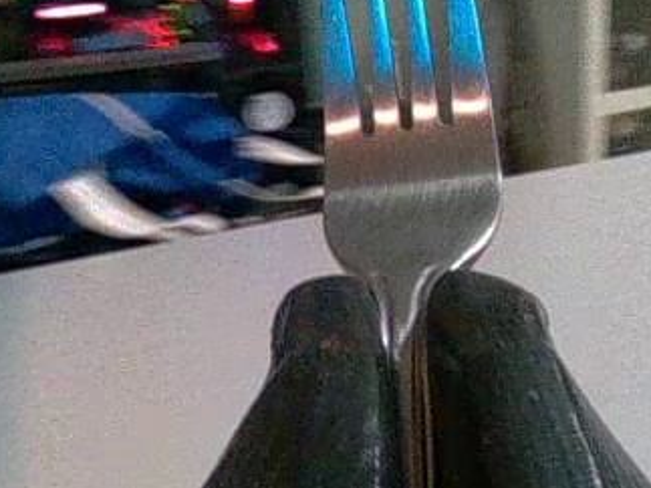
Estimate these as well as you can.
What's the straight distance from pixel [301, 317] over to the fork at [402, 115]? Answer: Between pixel [301, 317] and the fork at [402, 115], the distance is 0.047 m.
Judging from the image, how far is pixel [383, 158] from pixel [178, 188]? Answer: The vector from pixel [383, 158] to pixel [178, 188] has a length of 0.730 m.
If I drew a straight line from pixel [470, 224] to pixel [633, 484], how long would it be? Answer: The actual distance between pixel [470, 224] and pixel [633, 484] is close to 0.054 m.
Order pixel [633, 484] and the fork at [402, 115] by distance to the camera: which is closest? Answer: Between pixel [633, 484] and the fork at [402, 115], the one closer to the camera is pixel [633, 484].
